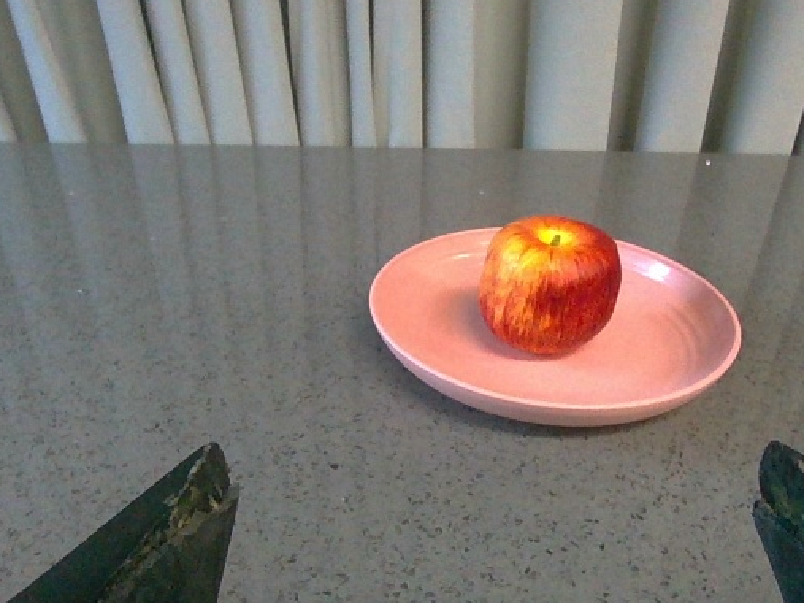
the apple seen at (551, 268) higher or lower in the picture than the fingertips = higher
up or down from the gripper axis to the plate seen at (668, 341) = down
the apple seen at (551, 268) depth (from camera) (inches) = 11.6
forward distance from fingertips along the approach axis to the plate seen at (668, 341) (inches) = 8.4
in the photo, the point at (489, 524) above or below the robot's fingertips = below
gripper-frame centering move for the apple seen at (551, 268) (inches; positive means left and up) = -1.9, -2.3
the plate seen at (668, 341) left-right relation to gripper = right
